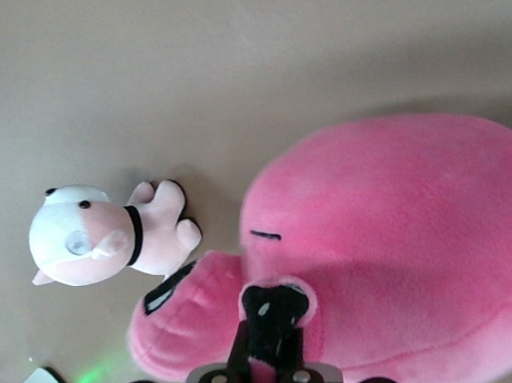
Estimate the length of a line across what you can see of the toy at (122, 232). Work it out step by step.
Physical span ≈ 18.5 cm
Opposite edges: (29, 237), (198, 229)
Apparent span = √((198 − 29)² + (237 − 229)²) = 169 px
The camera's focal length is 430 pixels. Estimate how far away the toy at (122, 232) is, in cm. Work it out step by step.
Depth = focal length × physical span / apparent span = 430 × 18.5 / 169 = 47.1 cm
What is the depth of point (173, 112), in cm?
50.9
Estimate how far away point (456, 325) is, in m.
0.184
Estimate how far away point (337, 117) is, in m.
0.397
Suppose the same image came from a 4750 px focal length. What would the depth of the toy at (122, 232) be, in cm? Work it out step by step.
Depth = focal length × physical span / apparent span = 4750 × 18.5 / 169 = 520.0 cm
